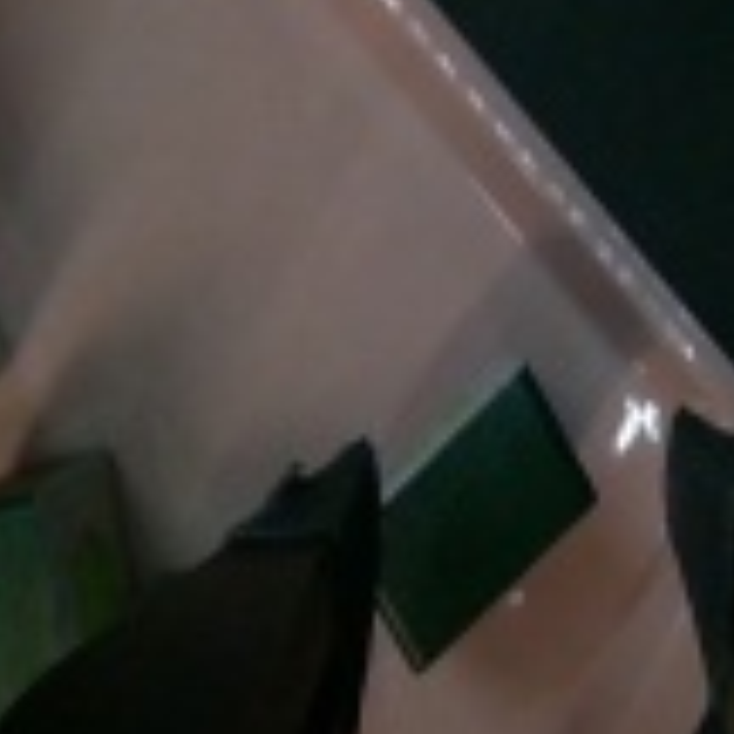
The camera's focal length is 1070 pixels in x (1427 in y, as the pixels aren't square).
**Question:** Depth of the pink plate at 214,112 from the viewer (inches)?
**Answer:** Approximately 8.7 inches.

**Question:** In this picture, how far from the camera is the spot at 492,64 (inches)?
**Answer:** Its depth is about 8.4 inches.

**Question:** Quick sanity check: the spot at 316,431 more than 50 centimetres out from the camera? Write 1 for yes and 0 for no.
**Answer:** 0

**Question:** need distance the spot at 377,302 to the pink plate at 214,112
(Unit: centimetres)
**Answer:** Approximately 4.4 centimetres.

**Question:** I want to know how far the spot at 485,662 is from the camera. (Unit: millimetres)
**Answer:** Looks like 215 millimetres.

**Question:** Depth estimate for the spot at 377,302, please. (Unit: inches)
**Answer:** Approximately 8.6 inches.

